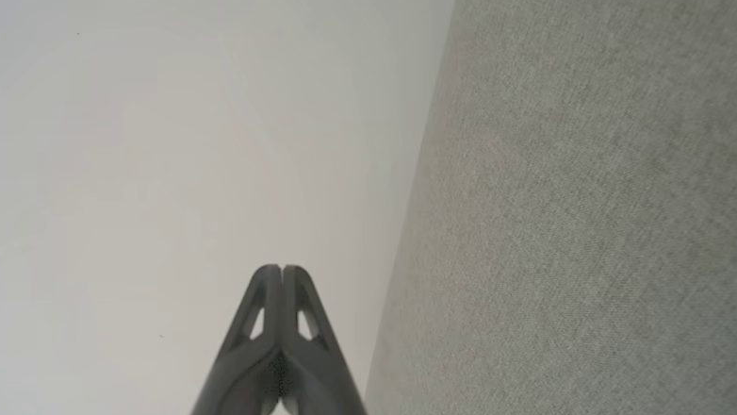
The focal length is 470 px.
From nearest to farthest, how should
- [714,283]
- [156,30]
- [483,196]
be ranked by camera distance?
1. [714,283]
2. [483,196]
3. [156,30]

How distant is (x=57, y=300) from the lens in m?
0.550

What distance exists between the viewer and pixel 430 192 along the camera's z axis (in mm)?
363

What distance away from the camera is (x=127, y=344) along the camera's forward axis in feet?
2.001

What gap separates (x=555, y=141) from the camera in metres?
0.212

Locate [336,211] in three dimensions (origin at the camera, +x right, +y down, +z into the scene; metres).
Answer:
(-0.041, 0.007, 0.594)

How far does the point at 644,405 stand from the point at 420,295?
8.19 inches

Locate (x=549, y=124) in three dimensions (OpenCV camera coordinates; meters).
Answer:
(0.077, -0.036, 0.217)

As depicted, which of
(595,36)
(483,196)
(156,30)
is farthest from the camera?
(156,30)

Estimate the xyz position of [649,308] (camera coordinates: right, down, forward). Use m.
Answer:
(0.088, 0.032, 0.166)

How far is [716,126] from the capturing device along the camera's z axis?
0.144m

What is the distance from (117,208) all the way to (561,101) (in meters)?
0.498

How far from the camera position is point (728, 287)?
14.2 centimetres

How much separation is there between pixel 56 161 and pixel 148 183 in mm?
107

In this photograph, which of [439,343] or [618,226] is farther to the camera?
[439,343]

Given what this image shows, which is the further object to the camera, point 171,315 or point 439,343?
point 171,315

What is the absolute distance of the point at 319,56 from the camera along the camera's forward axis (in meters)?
0.515

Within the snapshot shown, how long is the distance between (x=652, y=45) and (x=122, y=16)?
462mm

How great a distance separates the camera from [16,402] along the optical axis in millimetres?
597

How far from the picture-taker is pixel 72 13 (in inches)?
16.57

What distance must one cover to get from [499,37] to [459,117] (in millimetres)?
60

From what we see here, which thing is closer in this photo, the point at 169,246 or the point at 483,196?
the point at 483,196

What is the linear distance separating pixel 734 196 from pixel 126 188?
537 mm
